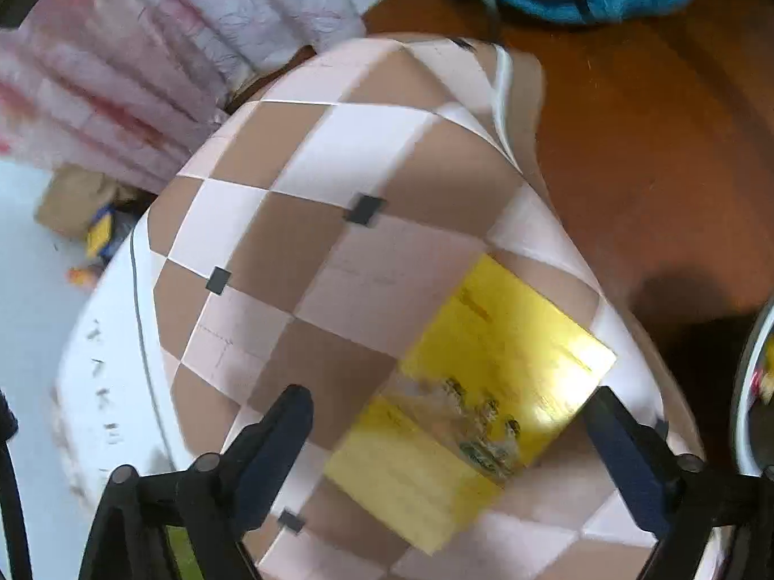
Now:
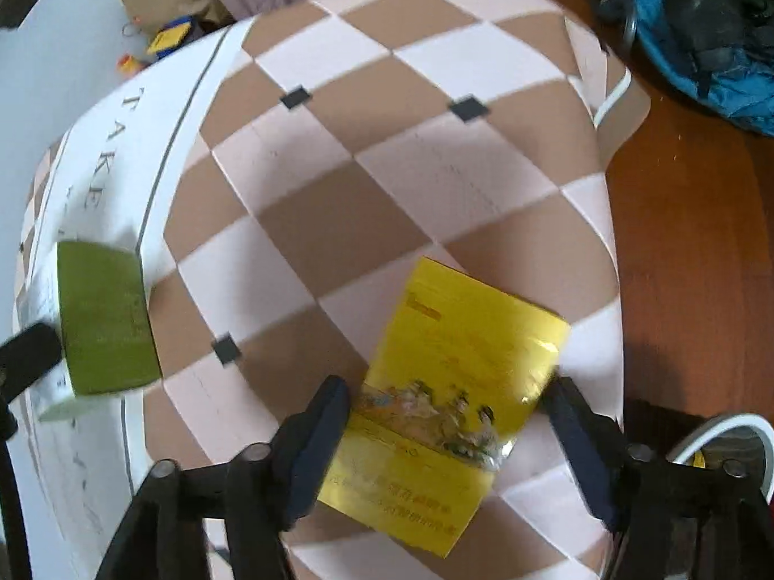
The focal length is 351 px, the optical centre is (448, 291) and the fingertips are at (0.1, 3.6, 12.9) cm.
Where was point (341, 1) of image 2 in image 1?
[207, 160]
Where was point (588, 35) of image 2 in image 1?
[441, 45]
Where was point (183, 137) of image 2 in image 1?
[152, 353]
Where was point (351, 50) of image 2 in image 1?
[237, 207]
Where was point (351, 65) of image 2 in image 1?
[246, 222]
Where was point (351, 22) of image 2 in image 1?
[222, 178]
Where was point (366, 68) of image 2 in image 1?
[259, 218]
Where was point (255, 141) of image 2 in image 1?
[210, 337]
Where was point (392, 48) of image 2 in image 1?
[269, 186]
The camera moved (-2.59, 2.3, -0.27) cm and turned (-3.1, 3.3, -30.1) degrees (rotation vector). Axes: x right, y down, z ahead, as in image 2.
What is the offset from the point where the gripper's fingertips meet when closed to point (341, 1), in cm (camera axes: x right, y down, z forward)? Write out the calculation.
Same point in image 1: (207, 160)
Lens distortion: too large to triangulate
Depth by eye ≈ 14.2 cm
Right of the camera ≈ -6.1 cm
Down from the camera ≈ -16.6 cm
Offset = (right, down, depth) − fingertips = (-6.1, -16.6, 14.2) − (0.1, 3.6, 12.9) = (-6.2, -20.2, 1.3) cm
Would the fingertips close on that exact spot? no
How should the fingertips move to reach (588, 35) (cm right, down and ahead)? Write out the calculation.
Same point in image 1: (441, 45)
Lens distortion: too large to triangulate
Depth by eye ≈ 17.1 cm
Right of the camera ≈ 9.3 cm
Down from the camera ≈ -16.9 cm
Offset = (right, down, depth) − fingertips = (9.3, -16.9, 17.1) − (0.1, 3.6, 12.9) = (9.2, -20.5, 4.2) cm
Would the fingertips close on that exact spot? no
